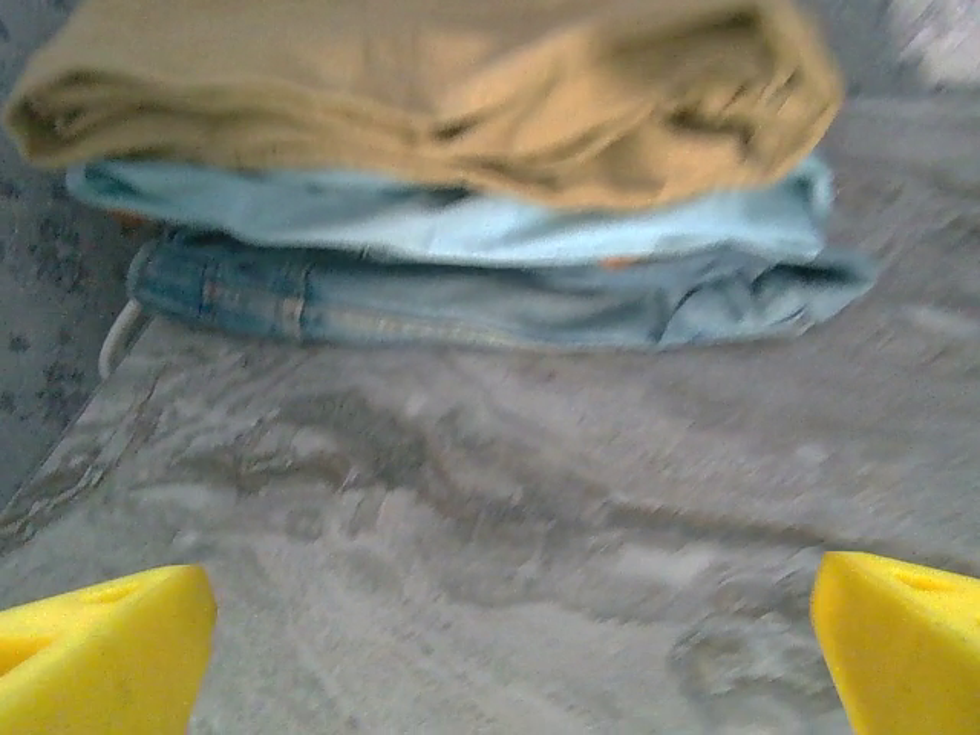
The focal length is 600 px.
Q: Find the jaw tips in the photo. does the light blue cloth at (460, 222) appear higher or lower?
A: higher
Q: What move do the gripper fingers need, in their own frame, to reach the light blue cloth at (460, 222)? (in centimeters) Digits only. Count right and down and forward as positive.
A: [-2, -1, 20]
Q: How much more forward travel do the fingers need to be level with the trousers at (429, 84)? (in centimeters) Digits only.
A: 19
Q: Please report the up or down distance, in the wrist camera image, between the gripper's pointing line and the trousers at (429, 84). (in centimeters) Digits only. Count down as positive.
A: -7
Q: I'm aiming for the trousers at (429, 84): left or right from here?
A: left
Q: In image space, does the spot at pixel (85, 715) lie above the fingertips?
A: no
